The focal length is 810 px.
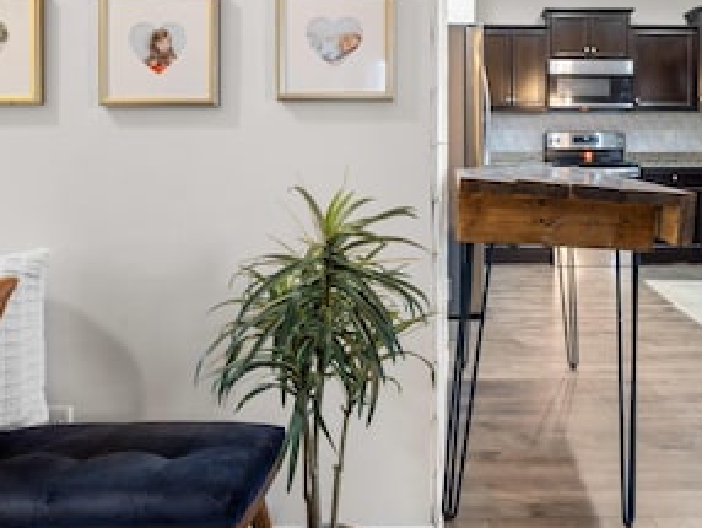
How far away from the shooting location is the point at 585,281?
6.47m

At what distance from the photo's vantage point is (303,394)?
1742 millimetres

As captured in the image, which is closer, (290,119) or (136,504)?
(136,504)

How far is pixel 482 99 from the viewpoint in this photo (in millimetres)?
5004

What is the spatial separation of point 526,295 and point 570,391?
247 centimetres

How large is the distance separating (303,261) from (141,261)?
0.61 m

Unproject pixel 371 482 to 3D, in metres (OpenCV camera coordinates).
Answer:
(0.07, 0.53, 2.13)

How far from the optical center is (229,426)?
1.95m

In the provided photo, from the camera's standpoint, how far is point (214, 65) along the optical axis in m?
2.03

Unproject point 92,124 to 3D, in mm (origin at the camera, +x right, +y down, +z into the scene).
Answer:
(-623, -356, 2124)

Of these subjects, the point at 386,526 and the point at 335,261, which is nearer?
the point at 335,261

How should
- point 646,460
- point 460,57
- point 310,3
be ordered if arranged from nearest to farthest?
point 310,3
point 646,460
point 460,57

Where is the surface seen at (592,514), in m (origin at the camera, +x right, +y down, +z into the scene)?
(0.71, 0.72, 2.41)

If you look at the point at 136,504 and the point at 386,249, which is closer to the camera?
the point at 136,504

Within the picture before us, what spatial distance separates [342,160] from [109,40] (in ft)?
2.08

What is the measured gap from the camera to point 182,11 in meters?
2.02

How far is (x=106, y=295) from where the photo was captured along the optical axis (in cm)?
218

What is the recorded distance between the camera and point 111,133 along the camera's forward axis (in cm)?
212

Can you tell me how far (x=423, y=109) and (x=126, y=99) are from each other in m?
0.72

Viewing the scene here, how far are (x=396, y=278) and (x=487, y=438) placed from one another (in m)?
1.48

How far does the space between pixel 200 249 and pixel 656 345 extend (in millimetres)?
3040

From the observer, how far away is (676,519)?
234 centimetres

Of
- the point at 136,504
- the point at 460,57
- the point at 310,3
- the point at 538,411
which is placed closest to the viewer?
the point at 136,504
